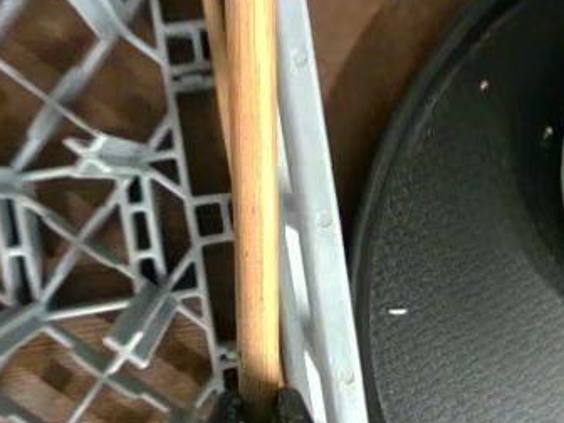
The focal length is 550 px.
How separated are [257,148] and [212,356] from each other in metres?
0.147

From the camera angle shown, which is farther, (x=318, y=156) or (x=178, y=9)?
(x=178, y=9)

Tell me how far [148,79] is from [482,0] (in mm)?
136

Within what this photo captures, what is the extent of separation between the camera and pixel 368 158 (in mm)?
236

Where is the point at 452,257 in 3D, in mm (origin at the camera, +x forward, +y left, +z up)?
(241, -74, -20)

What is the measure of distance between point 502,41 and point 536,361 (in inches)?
5.62

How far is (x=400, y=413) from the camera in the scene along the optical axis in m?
0.242

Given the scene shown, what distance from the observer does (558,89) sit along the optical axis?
241 mm

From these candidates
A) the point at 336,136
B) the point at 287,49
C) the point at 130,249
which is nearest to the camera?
the point at 287,49

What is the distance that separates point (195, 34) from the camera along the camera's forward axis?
21.2cm

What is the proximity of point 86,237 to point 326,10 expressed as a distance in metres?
0.136

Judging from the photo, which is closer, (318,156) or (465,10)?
(318,156)

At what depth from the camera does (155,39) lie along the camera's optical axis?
0.218 m

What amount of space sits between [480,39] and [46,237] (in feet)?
0.652

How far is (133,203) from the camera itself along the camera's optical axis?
0.215m

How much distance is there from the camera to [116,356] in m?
0.216

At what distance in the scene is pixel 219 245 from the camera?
219mm

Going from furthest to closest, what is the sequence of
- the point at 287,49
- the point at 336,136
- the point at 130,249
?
the point at 336,136
the point at 130,249
the point at 287,49

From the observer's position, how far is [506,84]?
23.9 cm

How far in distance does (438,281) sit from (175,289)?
114 millimetres

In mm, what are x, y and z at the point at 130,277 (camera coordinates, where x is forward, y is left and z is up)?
(219, 62, -27)

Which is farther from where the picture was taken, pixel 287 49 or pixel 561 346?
pixel 561 346

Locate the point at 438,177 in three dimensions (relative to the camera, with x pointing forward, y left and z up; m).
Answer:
(0.239, -0.068, 0.015)
